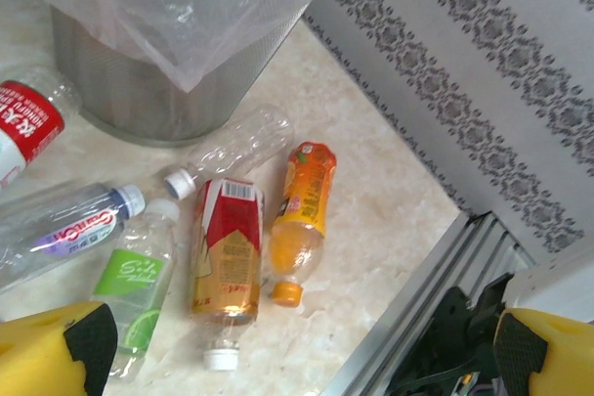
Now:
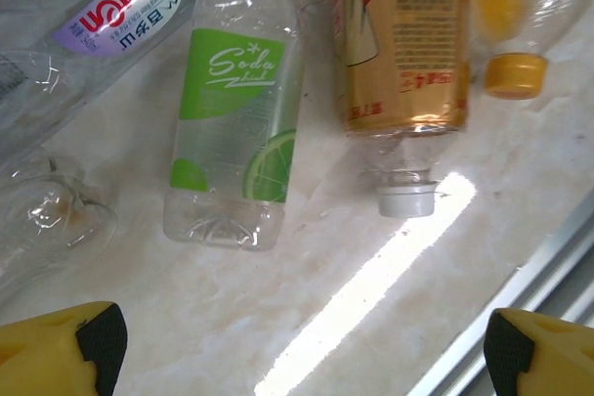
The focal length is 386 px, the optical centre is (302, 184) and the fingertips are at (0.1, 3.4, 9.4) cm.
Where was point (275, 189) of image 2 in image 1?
[142, 341]
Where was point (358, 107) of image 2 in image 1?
[198, 299]
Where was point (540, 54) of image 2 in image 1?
[298, 284]
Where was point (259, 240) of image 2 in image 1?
[125, 374]
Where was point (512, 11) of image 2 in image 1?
[285, 260]
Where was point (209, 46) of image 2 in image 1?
[122, 258]
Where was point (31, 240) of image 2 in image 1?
out of view
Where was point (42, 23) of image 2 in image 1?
[29, 233]
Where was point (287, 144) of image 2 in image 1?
[155, 315]
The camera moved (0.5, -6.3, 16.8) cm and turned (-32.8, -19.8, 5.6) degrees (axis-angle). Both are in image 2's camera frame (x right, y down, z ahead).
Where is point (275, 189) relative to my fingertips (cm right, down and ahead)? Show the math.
In image 1: (142, 341)
Lens distortion: small
Without the rotation = (142, 341) rotated by (32.8, 19.8, -5.6) degrees = (295, 114)
Parallax in y = 114 - 189 = -75 px
Pixels from centre = 114 - 184 = -70 px
Depth = (focal length * move down - pixels from centre * move ahead) / parallax = (386 * (-6.3) - (-70) * 16.8) / (-75) = (-2431.8 - (-1176)) / (-75) = -1255.8 / (-75) = 16.7 cm
Right of the camera = (x - centre x) * depth / focal length = (275 - 302) * 16.7 / 386 = -1.2 cm
Down from the camera = (y - centre y) * depth / focal length = (189 - 184) * 16.7 / 386 = 0.2 cm
Offset = (right, down, depth) - fingertips = (-1.2, 0.2, 16.7) - (0.1, 3.4, 9.4) = (-1.3, -3.2, 7.3) cm
Is that point where the fingertips would close? no
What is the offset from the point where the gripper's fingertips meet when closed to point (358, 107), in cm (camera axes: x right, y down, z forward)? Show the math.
In image 1: (198, 299)
Lens distortion: small, but the shift is too small to rely on once the turn is undone
Estimated depth ~ 18.8 cm
Right of the camera = (x - centre x) * depth / focal length = (358 - 302) * 18.8 / 386 = 2.7 cm
Down from the camera = (y - centre y) * depth / focal length = (107 - 184) * 18.8 / 386 = -3.8 cm
Offset = (right, down, depth) - fingertips = (2.7, -3.8, 18.8) - (0.1, 3.4, 9.4) = (2.6, -7.2, 9.4) cm
Is that point where the fingertips would close? no
